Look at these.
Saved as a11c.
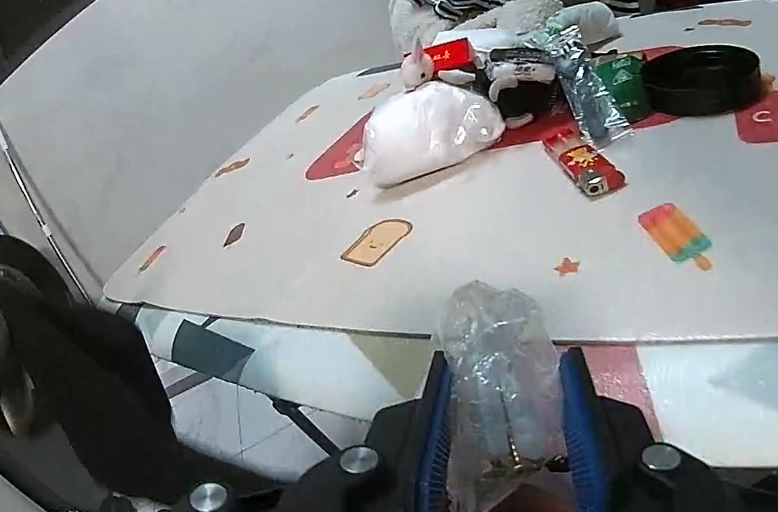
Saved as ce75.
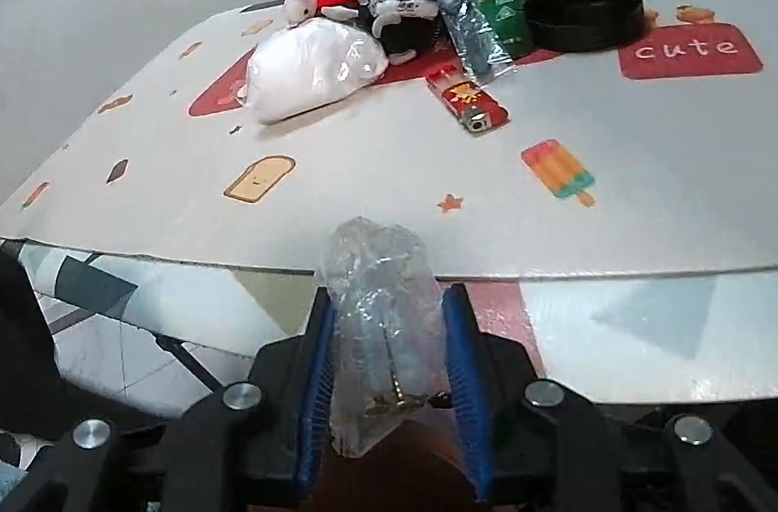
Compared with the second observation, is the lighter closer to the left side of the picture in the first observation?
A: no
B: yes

A

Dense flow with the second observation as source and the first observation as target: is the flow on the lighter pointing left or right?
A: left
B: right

B

